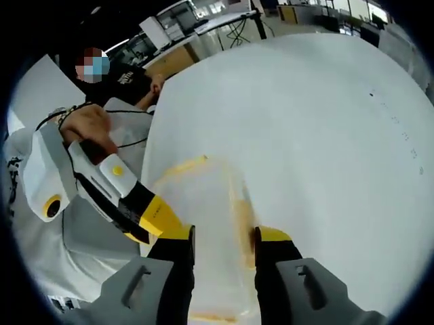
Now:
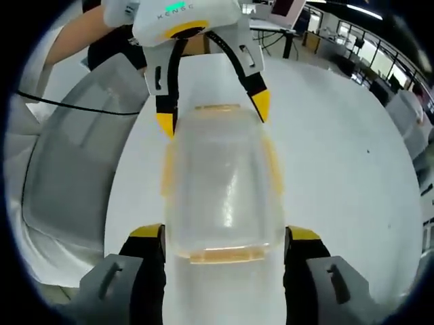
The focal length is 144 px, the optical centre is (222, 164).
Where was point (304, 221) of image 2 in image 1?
[313, 188]
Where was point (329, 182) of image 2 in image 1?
[334, 138]
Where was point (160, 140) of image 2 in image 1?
[167, 154]
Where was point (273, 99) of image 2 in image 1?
[255, 81]
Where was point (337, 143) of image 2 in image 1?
[332, 96]
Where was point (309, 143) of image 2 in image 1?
[300, 108]
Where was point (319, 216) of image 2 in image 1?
[331, 178]
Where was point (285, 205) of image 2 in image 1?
[288, 176]
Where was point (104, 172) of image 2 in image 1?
hidden
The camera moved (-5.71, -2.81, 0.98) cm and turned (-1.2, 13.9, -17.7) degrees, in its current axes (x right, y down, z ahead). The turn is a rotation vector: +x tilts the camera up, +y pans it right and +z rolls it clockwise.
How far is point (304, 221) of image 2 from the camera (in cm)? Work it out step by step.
In image 1: (313, 188)
Lens distortion: too large to triangulate
Depth ≈ 17.7 cm
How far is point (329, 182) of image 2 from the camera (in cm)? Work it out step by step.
In image 1: (334, 138)
Lens distortion: too large to triangulate
Depth ≈ 20.4 cm
